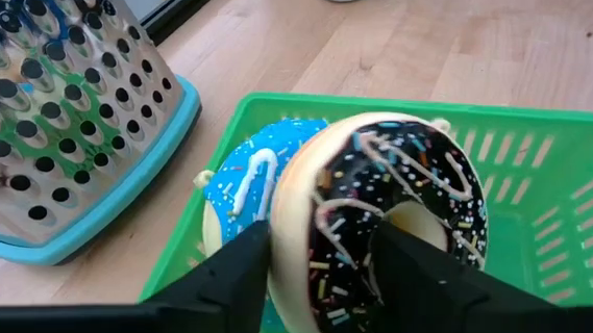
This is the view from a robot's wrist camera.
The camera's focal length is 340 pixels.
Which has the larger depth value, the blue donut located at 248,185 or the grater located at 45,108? The grater
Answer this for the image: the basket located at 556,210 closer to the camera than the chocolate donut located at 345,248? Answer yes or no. No
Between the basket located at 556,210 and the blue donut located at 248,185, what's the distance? 0.126m
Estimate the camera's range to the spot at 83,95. 0.158m
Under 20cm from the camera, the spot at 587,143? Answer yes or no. Yes
